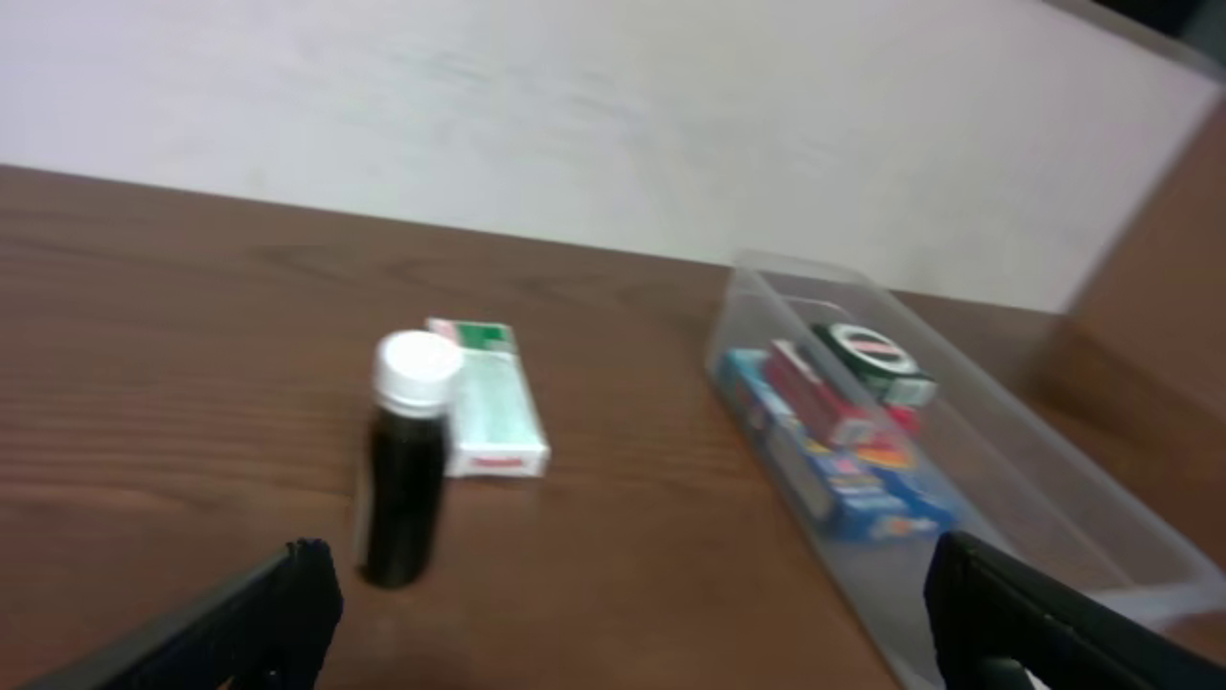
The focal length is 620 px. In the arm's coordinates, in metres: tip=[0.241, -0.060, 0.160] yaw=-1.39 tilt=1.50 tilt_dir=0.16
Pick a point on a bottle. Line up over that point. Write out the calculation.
Bottle: at (418, 361)
Spot straight below the gripper: below the picture
Gap right in the picture ≈ -0.058 m
Gap up in the picture ≈ 0.128 m
Picture right, in the arm's axes = (cos(yaw), sin(yaw)) = (cos(-1.39), sin(-1.39)) = (0.180, -0.984)
Picture up, in the arm's axes = (-sin(yaw), cos(yaw)) = (0.984, 0.180)
Move = gap right × picture right + gap up × picture up = -0.058 × (0.180, -0.984) + 0.128 × (0.984, 0.180) = (0.116, 0.080) m
New position = tip + move = (0.241, -0.060) + (0.116, 0.080) = (0.357, 0.020) m
Length of the move = √(0.116² + 0.080²) = 0.141 m
Lined up already (within 0.02 m)? 0.141 ≥ 0.02, so no
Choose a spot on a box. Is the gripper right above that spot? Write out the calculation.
Box: at (500, 449)
Spot straight below the gripper: below the picture
Gap right in the picture ≈ -0.020 m
Gap up in the picture ≈ 0.192 m
Picture right, in the arm's axes = (cos(yaw), sin(yaw)) = (cos(-1.39), sin(-1.39)) = (0.180, -0.984)
Picture up, in the arm's axes = (-sin(yaw), cos(yaw)) = (0.984, 0.180)
Move = gap right × picture right + gap up × picture up = -0.020 × (0.180, -0.984) + 0.192 × (0.984, 0.180) = (0.185, 0.054) m
New position = tip + move = (0.241, -0.060) + (0.185, 0.054) = (0.426, -0.006) m
Length of the move = √(0.185² + 0.054²) = 0.193 m
Lined up (within 0.02 m)? 0.193 ≥ 0.02, so no
